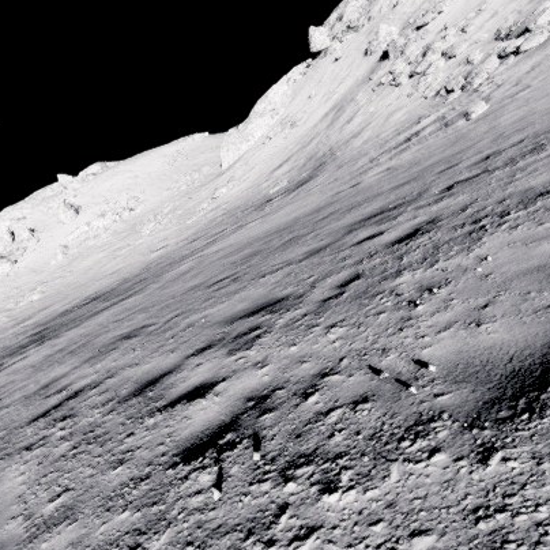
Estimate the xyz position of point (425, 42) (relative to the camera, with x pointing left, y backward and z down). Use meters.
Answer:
(-10.12, -29.53, -15.90)

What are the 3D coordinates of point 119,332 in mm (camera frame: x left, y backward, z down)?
(3584, -9760, 1287)

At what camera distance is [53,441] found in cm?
497

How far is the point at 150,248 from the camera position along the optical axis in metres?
36.2

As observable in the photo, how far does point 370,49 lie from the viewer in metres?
37.7

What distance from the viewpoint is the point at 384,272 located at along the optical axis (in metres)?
5.23

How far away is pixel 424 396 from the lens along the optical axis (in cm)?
278

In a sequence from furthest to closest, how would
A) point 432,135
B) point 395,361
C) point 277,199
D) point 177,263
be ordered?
point 277,199
point 177,263
point 432,135
point 395,361

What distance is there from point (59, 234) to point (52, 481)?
2191 inches

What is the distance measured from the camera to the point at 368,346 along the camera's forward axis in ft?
12.3

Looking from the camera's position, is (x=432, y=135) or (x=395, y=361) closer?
(x=395, y=361)

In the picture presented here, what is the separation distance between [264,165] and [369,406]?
3800 centimetres

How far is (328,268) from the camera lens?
6.57 m

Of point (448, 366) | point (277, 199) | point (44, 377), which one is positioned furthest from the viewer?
point (277, 199)

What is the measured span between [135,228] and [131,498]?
149 feet

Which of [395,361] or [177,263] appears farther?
[177,263]

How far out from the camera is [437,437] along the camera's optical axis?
241 cm

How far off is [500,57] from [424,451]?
2299 cm

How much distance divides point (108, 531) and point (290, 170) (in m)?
31.4

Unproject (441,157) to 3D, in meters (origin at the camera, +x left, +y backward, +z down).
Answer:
(-4.59, -12.46, -3.35)

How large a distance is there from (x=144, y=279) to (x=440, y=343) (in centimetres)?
2021

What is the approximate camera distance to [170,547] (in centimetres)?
251

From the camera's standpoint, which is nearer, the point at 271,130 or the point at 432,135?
the point at 432,135
